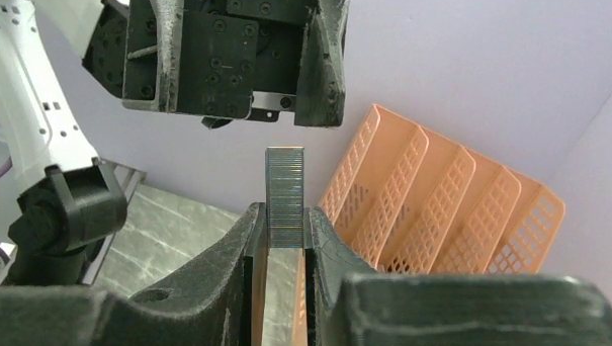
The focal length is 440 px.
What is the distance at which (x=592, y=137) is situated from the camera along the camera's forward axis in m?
0.79

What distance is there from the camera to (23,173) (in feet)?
1.29

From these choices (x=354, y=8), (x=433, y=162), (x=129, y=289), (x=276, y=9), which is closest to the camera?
(x=276, y=9)

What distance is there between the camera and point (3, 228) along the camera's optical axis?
1.693 ft

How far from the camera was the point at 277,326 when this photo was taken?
574 millimetres

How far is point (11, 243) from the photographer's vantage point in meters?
0.50

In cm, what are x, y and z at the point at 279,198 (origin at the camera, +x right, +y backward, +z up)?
(-0.8, -14.0, -0.8)

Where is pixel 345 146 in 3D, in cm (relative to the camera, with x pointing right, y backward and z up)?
(6.8, -75.7, 4.7)

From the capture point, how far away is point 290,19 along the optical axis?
21.8 centimetres

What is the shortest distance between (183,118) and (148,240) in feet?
0.68

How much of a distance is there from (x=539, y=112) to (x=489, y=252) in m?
0.29

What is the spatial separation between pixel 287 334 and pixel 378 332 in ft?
1.88

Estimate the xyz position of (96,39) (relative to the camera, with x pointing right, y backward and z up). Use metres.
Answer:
(-0.155, -0.320, 0.098)

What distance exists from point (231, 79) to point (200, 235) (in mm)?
494

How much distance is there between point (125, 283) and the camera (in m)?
0.53

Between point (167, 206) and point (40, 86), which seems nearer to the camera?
point (40, 86)

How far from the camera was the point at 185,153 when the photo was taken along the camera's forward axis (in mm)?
733

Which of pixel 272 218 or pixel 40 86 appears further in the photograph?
pixel 40 86

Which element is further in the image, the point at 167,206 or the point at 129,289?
the point at 167,206

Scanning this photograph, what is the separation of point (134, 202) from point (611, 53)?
2.718ft

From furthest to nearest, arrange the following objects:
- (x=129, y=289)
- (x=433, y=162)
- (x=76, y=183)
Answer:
1. (x=433, y=162)
2. (x=129, y=289)
3. (x=76, y=183)

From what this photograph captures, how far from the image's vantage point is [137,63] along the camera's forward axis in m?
0.20

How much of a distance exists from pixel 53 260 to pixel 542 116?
0.78 meters
